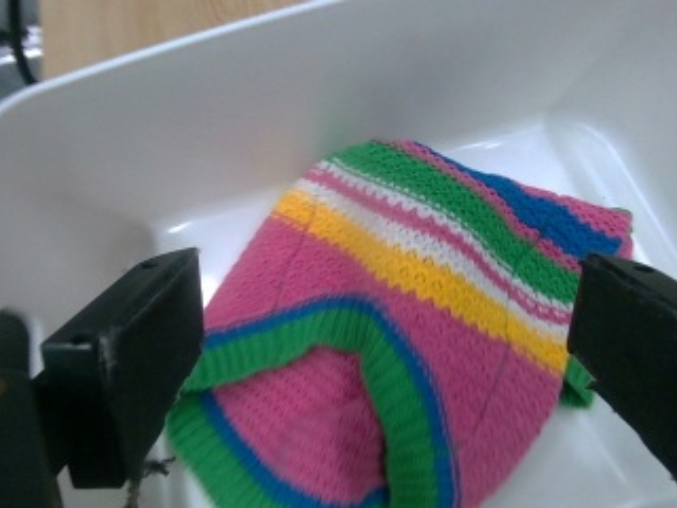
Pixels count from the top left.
Input: Give a pixel on the striped hat, and its distance along the optical axis in inches.
Output: (400, 318), 6.3 in
Input: How far away from the viewer does the point at (428, 248) sit? Reply in plain English.
Output: Roughly 6.4 in.
